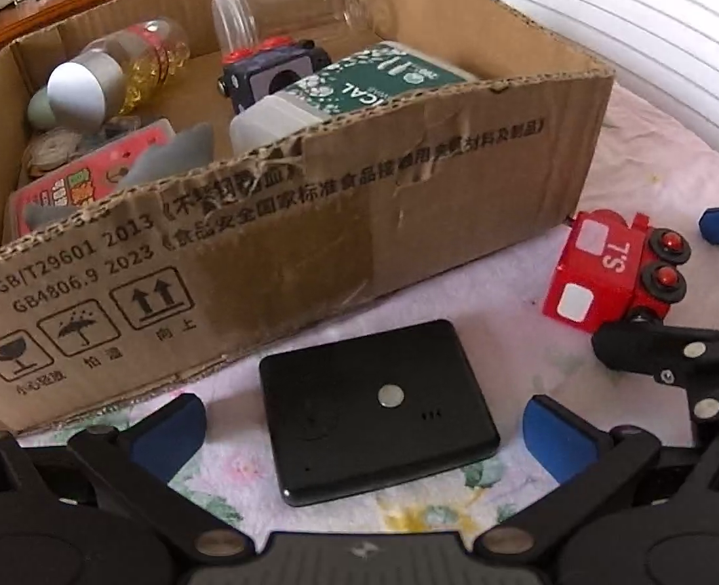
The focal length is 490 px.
Measured from the camera, the surface at (277, 369) is 0.16 m away.
Of the two, the surface at (54, 130) and the surface at (441, 352), the farther is the surface at (54, 130).
Measured from the camera, the surface at (169, 292) is 0.13 m away.
Of the surface at (435, 486) and the surface at (229, 167), the more remote from the camera is the surface at (435, 486).
